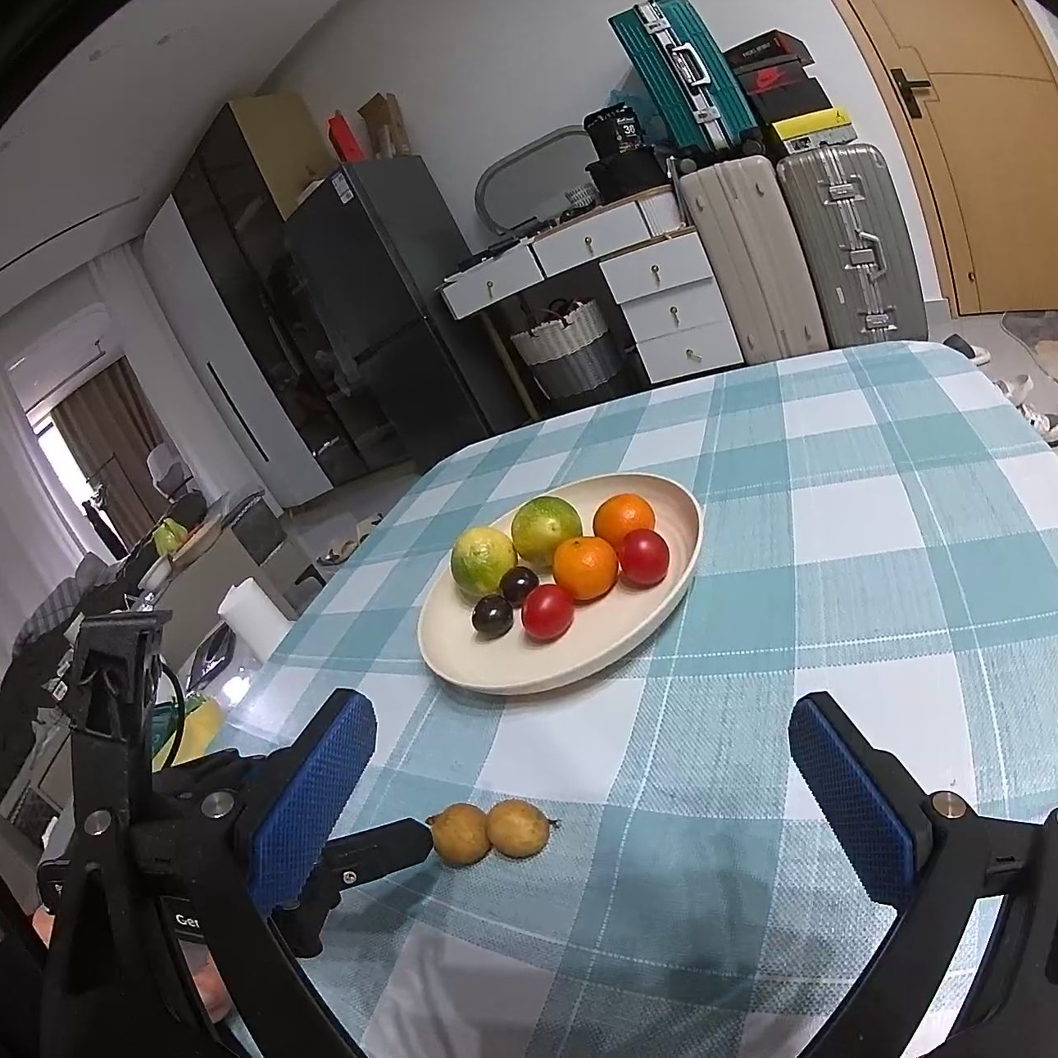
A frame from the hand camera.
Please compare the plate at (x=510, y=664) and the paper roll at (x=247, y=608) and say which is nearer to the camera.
the plate
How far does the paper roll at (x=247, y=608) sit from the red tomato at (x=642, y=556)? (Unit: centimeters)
about 56.5 centimeters
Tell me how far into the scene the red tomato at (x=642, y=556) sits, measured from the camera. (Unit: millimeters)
about 281 millimeters
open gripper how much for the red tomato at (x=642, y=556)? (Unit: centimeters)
about 2.8 centimeters
